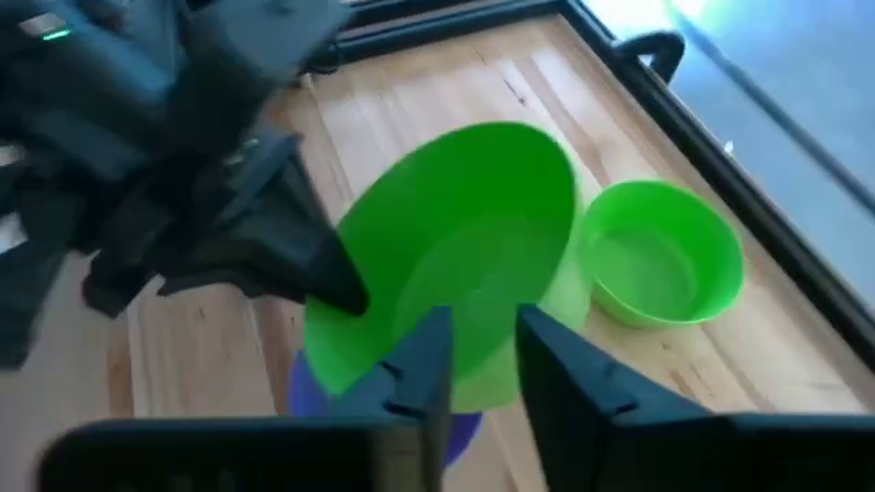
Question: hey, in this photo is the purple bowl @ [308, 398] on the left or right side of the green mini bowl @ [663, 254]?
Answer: left

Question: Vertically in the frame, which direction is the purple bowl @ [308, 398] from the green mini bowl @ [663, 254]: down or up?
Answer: down

